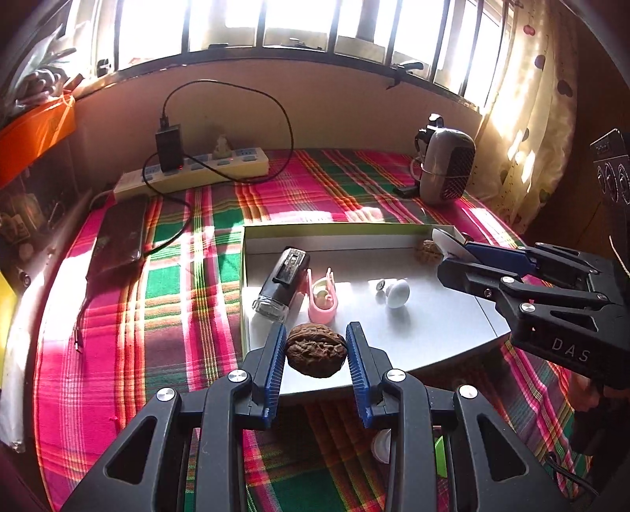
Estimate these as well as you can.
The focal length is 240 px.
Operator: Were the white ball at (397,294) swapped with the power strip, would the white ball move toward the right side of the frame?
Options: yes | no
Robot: no
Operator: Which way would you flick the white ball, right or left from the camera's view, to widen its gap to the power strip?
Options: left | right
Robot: right
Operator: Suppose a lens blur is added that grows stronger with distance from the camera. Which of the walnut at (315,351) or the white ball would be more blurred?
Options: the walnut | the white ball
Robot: the white ball
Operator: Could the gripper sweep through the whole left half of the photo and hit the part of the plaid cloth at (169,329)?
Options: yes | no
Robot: yes
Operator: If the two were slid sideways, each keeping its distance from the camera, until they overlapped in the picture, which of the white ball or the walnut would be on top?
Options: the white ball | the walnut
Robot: the walnut
